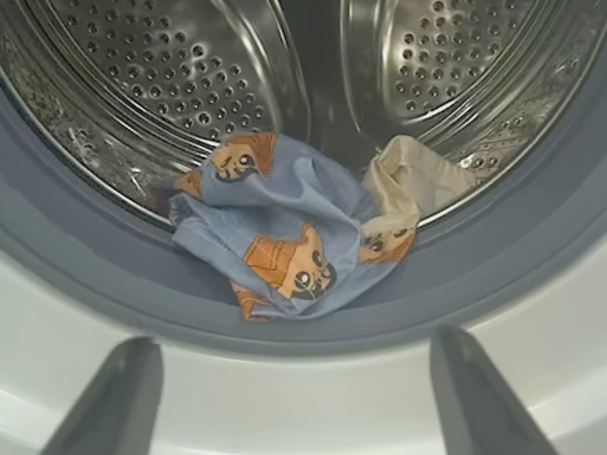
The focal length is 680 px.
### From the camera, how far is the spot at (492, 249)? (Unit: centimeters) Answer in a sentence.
The camera sees the spot at (492, 249) at a depth of 31 centimeters.

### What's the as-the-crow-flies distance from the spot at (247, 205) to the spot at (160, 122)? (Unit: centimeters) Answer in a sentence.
The spot at (247, 205) and the spot at (160, 122) sit about 33 centimeters from each other.

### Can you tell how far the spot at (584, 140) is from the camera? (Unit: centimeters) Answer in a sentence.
In this image, the depth of the spot at (584, 140) is roughly 30 centimeters.

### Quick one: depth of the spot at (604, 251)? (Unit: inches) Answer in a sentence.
Looking through the camera, the spot at (604, 251) is about 12 inches away.

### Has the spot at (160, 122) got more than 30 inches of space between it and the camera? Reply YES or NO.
NO

